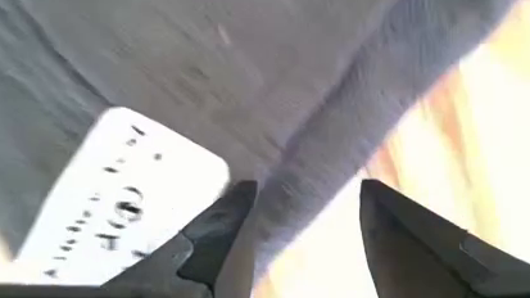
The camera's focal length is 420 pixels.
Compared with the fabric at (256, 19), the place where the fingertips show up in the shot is lower.
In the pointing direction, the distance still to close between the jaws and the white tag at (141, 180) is 0.9 in.
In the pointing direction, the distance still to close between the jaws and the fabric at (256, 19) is 2.5 in.
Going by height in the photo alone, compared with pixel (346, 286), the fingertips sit higher.
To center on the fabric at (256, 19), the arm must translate left.
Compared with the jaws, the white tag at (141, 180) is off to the left.
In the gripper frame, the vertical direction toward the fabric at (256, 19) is up.
